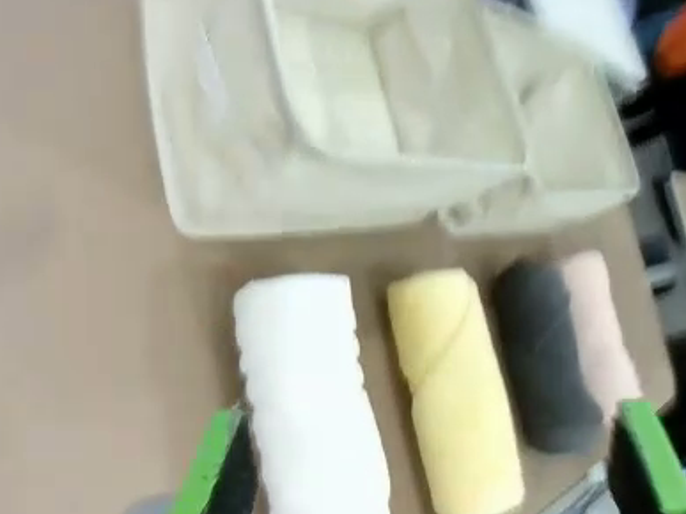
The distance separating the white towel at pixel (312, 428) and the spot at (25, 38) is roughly 31.7 cm.
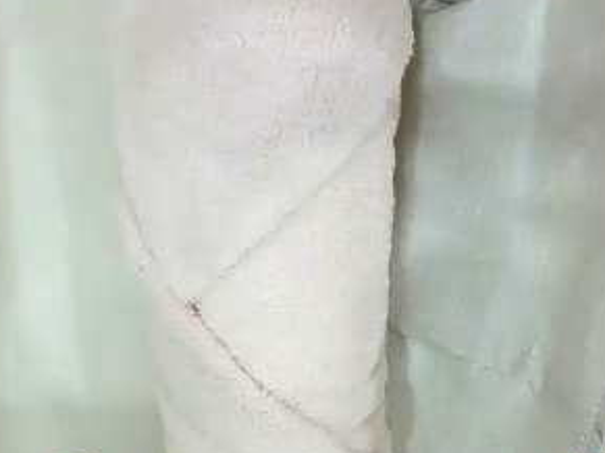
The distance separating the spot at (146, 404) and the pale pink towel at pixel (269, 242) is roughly 10.8 cm.
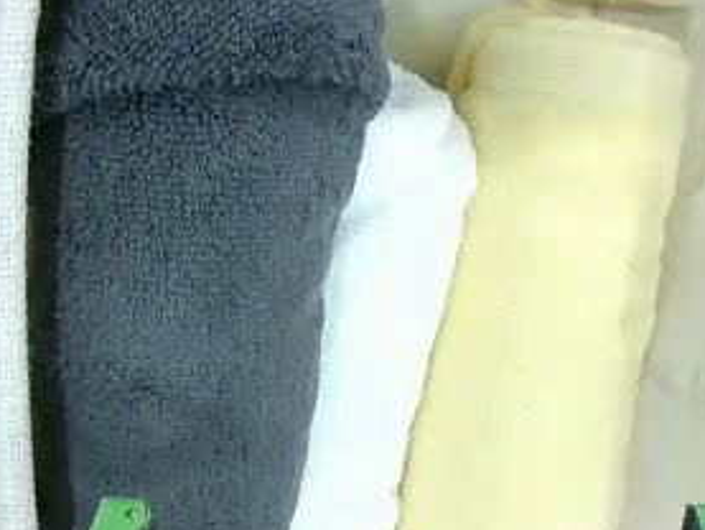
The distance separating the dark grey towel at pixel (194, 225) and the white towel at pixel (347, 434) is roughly 10.5 cm.
